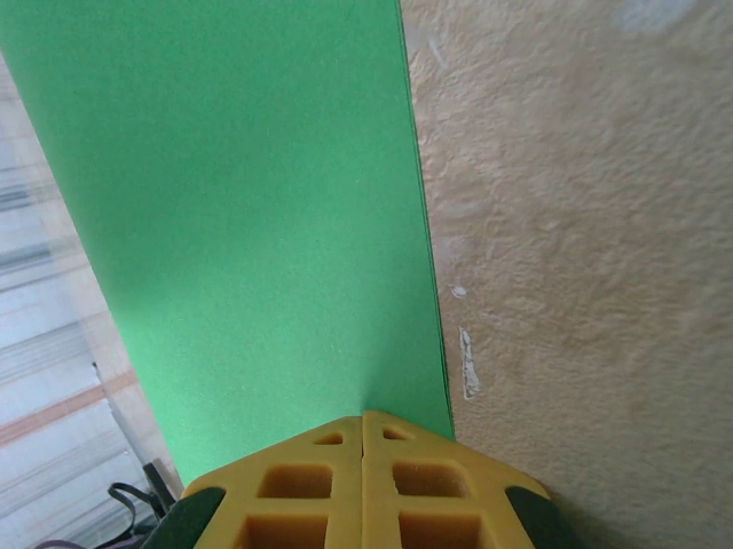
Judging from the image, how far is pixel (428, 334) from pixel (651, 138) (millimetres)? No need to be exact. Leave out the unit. 41
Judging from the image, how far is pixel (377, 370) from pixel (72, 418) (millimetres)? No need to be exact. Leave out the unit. 721
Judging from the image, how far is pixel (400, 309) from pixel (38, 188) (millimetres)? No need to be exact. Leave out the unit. 452
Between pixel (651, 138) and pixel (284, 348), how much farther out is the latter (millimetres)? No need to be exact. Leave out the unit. 78
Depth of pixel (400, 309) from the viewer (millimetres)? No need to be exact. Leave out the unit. 73
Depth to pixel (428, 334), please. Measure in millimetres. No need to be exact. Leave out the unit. 70
